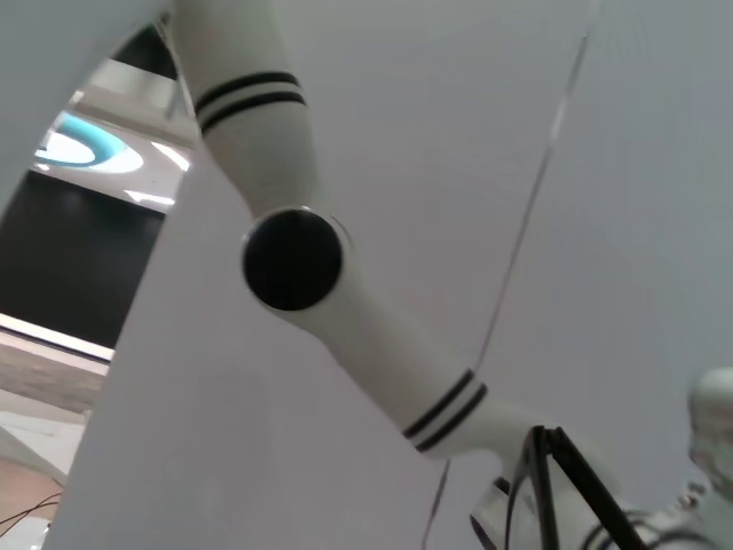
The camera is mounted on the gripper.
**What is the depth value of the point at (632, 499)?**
702 millimeters

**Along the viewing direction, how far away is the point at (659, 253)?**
707 millimeters

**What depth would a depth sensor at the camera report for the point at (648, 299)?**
708 millimeters

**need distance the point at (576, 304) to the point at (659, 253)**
98 millimeters

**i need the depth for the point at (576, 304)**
703 millimeters

